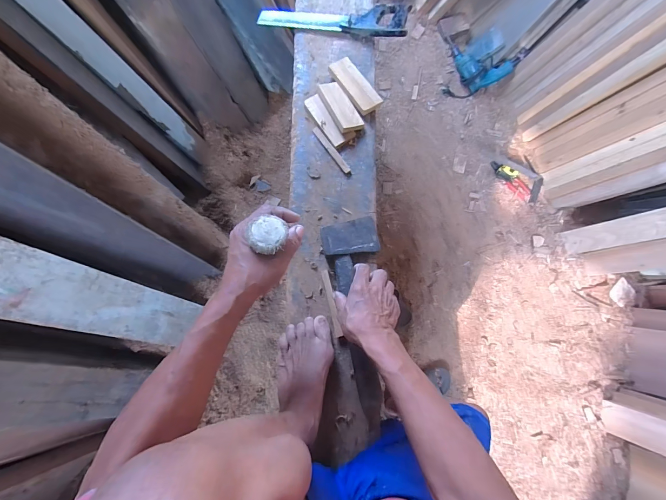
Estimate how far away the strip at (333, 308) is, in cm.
60.1
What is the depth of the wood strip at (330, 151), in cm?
67.1
